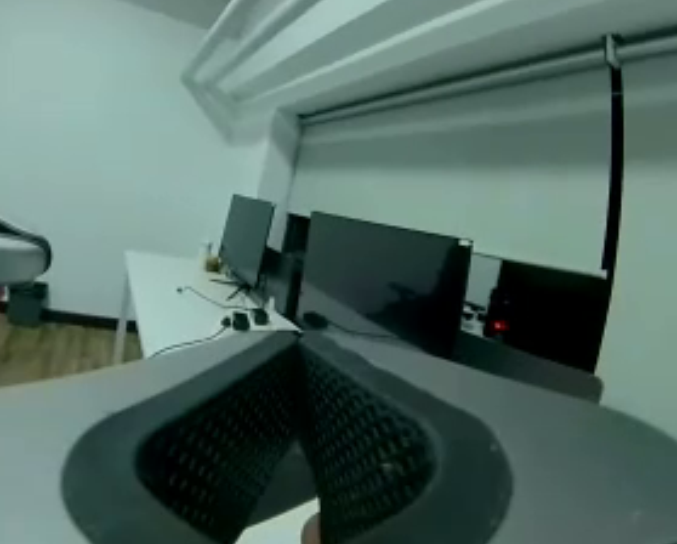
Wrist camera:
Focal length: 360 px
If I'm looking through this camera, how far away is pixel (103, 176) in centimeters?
242 cm
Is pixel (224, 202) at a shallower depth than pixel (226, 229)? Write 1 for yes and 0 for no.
0
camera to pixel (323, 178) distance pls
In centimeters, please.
201 cm
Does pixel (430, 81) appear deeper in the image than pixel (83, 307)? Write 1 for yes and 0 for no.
0
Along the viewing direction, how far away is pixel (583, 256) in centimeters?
91 cm
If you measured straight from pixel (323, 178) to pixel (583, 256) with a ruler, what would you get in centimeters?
141 cm
